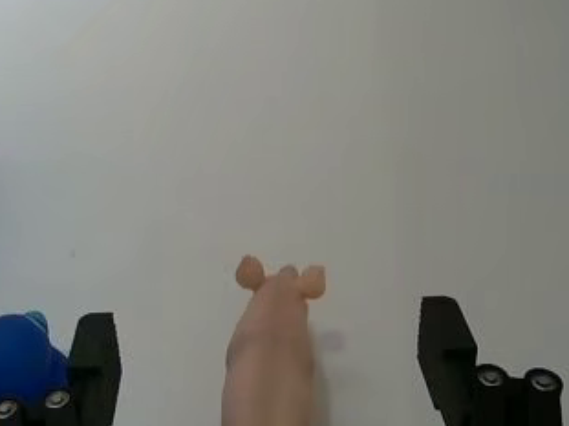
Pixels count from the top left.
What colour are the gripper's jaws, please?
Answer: Black
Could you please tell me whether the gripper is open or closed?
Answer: Open
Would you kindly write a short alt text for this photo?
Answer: A pinkish toy animal with two ears lies on a pale surface between a gripper's jaws.
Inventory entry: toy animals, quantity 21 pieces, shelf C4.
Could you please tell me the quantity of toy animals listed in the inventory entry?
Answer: 21 pieces
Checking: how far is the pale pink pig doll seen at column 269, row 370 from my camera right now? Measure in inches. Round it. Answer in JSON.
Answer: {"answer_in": 9}
